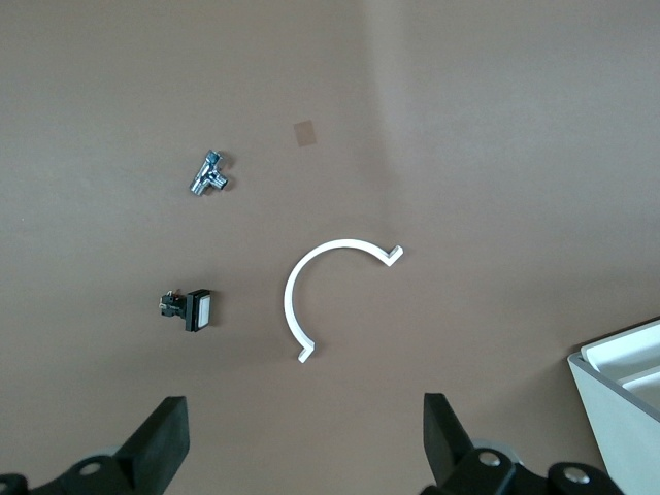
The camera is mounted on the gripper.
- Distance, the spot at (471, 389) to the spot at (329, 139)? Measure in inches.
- 15.3 in
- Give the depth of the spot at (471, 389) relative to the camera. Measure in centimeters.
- 54.9 cm
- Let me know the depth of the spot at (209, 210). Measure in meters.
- 0.525 m
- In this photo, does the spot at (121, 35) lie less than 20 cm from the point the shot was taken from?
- no
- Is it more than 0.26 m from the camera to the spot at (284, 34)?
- yes
